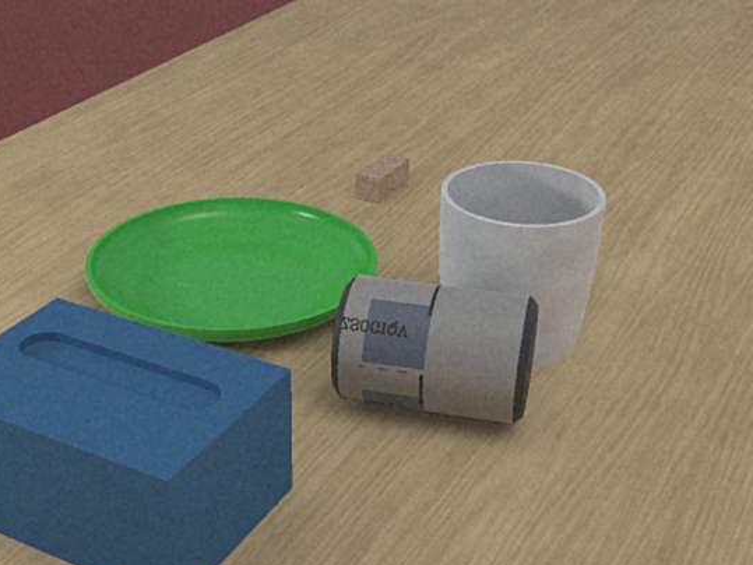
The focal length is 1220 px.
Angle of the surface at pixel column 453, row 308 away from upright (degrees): 71
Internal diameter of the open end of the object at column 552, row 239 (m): 0.093
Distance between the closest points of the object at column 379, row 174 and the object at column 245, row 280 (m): 0.074
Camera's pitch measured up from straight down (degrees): 62
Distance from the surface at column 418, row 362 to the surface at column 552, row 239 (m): 0.113
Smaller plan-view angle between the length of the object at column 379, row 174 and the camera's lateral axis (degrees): 61
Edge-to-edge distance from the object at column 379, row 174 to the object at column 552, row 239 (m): 0.169
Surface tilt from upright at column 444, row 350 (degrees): 30
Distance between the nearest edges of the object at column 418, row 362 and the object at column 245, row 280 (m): 0.028
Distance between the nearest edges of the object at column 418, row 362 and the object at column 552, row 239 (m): 0.007
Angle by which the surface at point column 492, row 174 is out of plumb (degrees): 0
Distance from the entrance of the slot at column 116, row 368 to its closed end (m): 0.006
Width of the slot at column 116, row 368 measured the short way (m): 0.027
